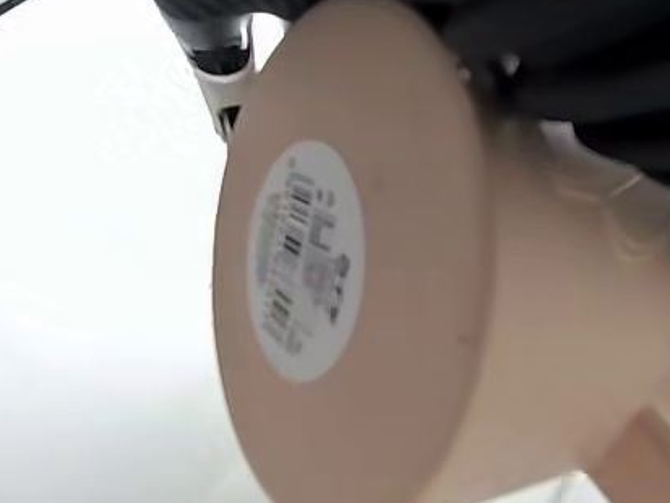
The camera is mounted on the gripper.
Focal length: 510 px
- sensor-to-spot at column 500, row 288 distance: 6.1 centimeters
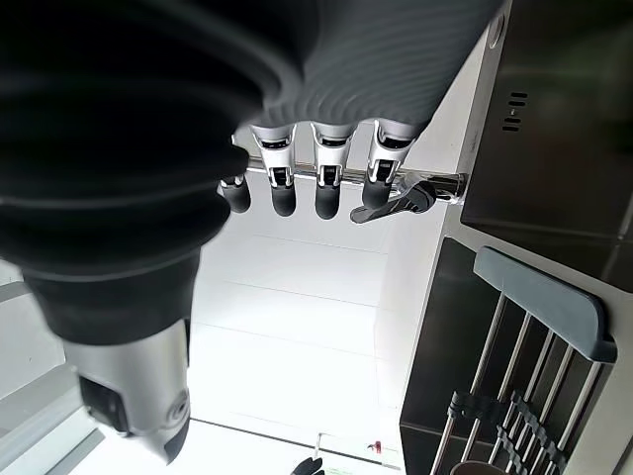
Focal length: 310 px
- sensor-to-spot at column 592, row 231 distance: 39.6 centimeters
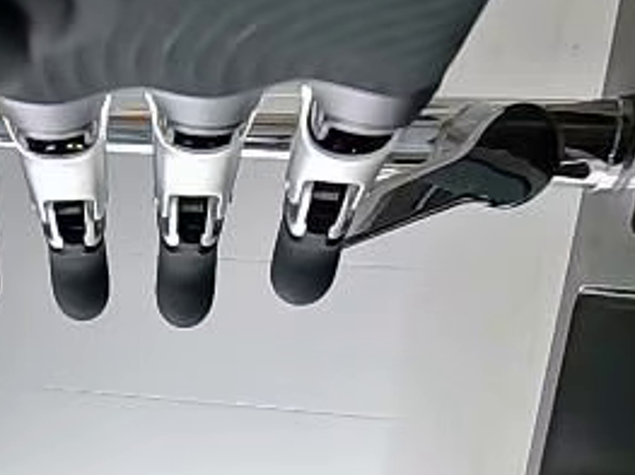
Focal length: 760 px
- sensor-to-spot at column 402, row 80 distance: 10.8 centimeters
